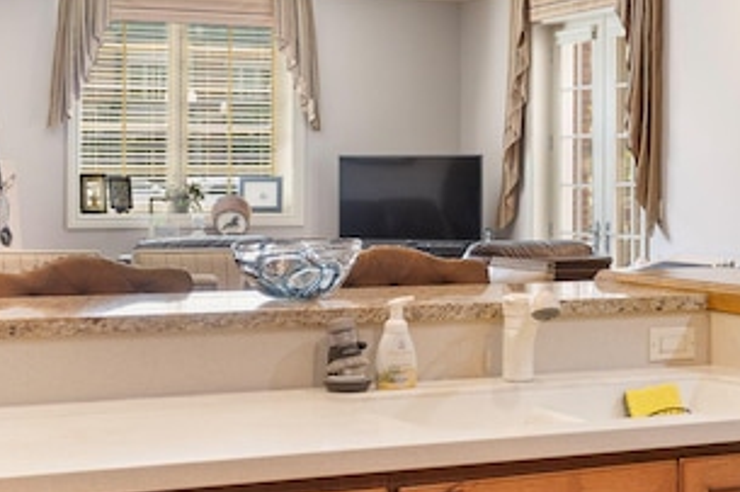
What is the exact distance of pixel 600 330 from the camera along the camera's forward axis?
116 inches

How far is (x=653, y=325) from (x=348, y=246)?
67 centimetres

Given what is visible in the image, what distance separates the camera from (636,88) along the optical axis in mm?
8327

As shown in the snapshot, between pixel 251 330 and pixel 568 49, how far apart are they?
714 cm

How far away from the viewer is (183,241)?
355 inches

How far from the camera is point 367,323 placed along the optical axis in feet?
9.07

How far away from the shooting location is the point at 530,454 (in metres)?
2.20

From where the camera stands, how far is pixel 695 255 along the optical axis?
7.95 meters

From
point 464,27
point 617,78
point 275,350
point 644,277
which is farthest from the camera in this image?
point 464,27

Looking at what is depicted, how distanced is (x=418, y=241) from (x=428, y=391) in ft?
24.2

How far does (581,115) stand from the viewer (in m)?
9.35

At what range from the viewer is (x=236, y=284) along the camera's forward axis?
6.66 metres

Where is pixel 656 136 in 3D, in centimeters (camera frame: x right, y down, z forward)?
(166, -63, 825)

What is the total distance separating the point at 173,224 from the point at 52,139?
100 centimetres

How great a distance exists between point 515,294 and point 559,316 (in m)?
0.10

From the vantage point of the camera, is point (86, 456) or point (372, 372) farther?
point (372, 372)

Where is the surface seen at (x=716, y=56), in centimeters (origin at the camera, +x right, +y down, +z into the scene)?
(190, -104, 773)

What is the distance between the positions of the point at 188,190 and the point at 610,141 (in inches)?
118

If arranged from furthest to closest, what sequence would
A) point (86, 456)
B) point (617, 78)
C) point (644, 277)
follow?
point (617, 78), point (644, 277), point (86, 456)

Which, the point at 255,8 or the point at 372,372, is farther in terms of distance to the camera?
the point at 255,8

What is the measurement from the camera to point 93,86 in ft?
33.1

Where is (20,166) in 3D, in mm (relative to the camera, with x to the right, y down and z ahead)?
(-2341, -543, 9848)
